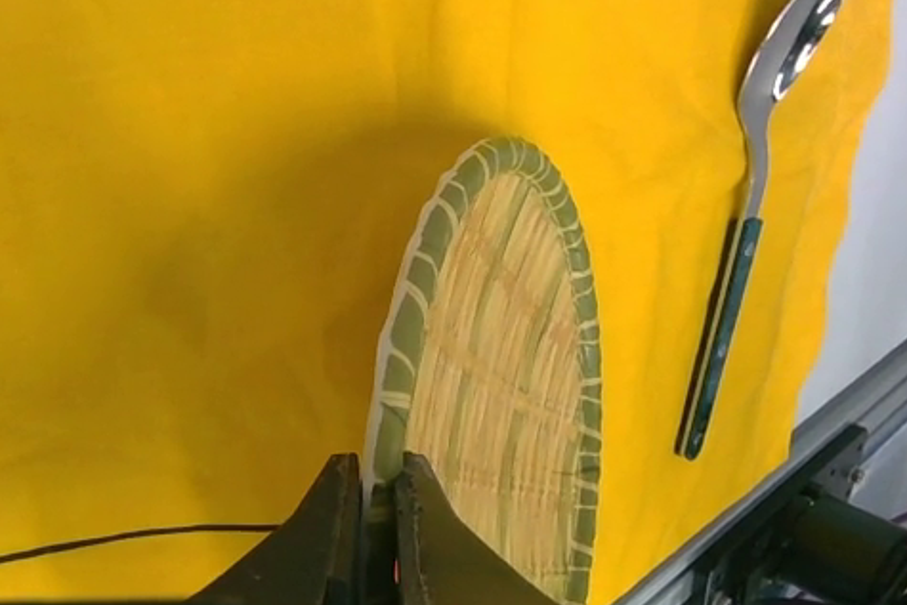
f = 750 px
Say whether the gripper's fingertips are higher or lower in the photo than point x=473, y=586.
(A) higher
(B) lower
(A)
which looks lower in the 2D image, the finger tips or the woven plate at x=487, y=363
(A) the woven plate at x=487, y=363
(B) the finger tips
(B)
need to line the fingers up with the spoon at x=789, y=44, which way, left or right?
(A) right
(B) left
(A)
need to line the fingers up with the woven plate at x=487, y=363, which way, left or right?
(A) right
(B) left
(A)
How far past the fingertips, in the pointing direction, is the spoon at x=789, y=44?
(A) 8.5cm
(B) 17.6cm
(B)
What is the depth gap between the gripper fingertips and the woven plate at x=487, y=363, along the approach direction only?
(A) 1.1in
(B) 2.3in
(B)
